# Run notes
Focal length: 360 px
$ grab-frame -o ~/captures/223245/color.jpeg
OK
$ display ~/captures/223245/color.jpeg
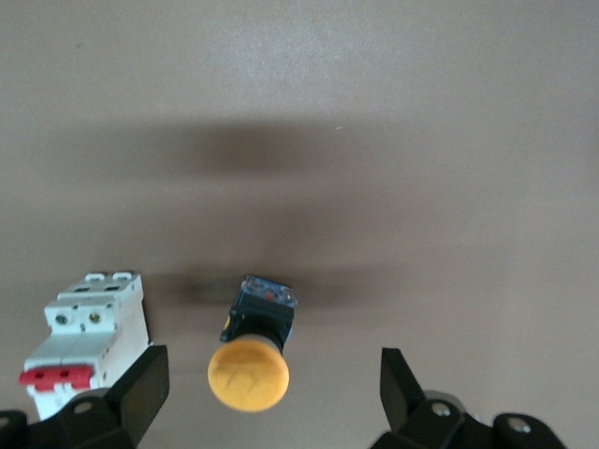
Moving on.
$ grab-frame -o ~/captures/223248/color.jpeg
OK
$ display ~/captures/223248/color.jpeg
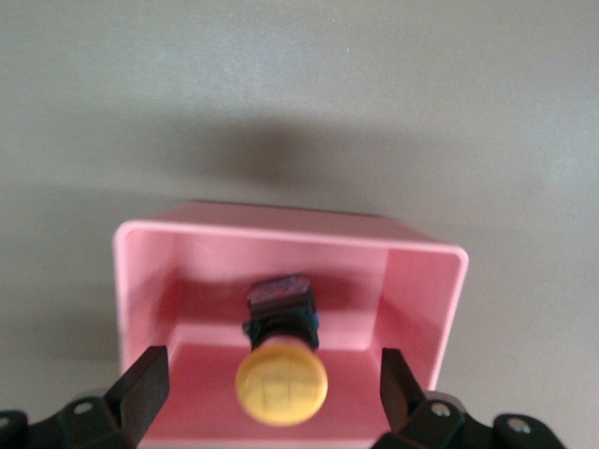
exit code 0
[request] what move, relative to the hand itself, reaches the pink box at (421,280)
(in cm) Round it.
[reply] 7 cm right, then 3 cm up, then 3 cm forward.
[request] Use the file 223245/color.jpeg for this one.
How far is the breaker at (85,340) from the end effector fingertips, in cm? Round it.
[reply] 11 cm.
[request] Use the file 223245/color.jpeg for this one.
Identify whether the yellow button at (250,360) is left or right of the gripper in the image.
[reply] Left.
